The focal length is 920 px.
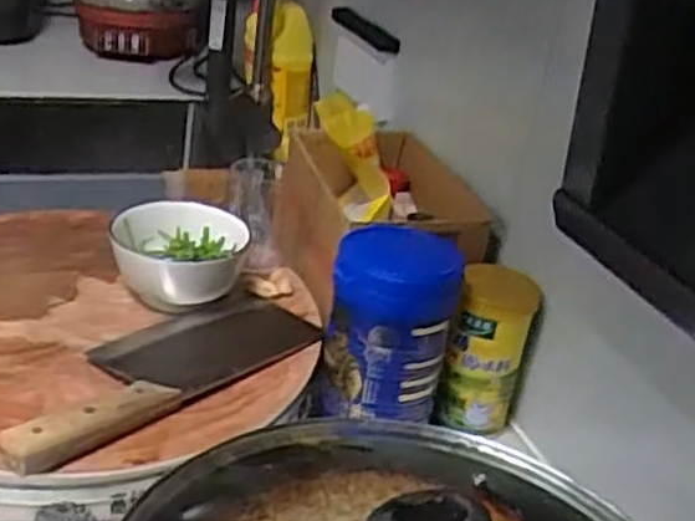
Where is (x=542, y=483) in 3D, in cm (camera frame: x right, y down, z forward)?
(11.2, 12.8, 53.1)

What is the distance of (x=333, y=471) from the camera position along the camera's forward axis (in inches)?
21.92

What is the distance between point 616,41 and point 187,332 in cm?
42.8

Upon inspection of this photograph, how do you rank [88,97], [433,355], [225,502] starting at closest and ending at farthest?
[225,502] < [433,355] < [88,97]

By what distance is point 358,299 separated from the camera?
2.419 feet

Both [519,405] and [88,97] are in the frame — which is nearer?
[519,405]

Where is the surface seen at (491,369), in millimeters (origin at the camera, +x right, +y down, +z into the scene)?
(128, 97, 819)

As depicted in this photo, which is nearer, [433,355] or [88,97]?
[433,355]

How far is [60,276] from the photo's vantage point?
875 mm

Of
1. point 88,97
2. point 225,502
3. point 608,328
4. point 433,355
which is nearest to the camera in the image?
point 225,502

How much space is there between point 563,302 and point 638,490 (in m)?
0.18

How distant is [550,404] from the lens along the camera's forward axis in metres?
0.86

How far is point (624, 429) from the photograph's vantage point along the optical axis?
2.730ft

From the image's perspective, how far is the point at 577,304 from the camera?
84.4 cm

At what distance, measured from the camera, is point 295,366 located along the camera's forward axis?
0.79m

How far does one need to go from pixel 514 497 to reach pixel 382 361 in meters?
0.23

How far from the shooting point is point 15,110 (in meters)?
1.74

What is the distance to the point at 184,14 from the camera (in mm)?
1972

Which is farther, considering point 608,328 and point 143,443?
point 608,328

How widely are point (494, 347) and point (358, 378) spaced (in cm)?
12.8

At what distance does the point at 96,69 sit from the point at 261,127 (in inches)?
27.77

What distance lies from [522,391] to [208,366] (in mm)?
314

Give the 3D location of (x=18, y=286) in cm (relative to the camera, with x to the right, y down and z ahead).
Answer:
(-31.1, 2.5, 84.8)
